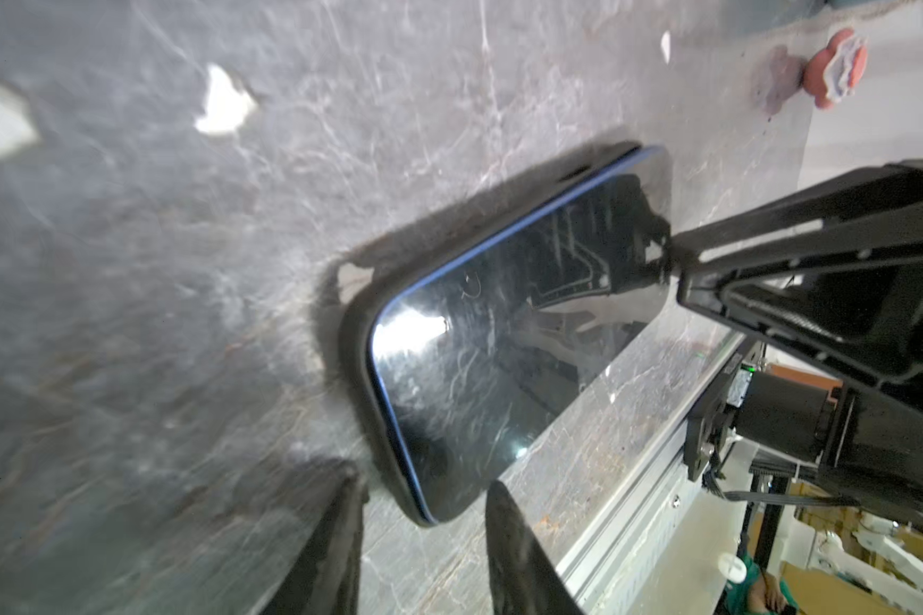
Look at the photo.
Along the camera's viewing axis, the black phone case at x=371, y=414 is 9.0 centimeters out.
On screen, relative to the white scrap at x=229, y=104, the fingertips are lower.
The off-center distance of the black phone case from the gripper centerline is 1.2 centimeters left.
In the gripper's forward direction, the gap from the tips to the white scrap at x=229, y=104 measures 1.1 centimeters.
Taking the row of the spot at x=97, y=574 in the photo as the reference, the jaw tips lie above it.
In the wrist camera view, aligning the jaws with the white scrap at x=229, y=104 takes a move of 3.4 centimeters left and 8.7 centimeters up.
